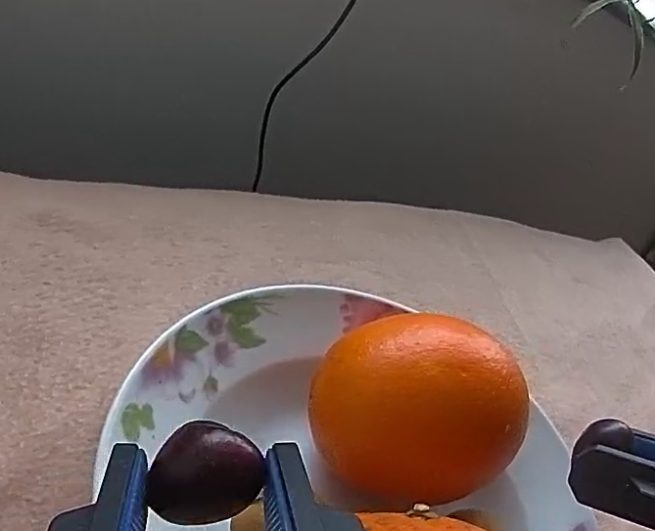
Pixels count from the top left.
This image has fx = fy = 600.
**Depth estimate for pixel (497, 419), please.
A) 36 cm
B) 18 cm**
B)

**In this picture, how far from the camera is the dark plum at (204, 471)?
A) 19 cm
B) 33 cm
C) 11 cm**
C)

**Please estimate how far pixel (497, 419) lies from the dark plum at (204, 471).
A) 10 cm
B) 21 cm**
A)

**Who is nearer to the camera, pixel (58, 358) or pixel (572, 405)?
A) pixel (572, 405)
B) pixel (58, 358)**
B)

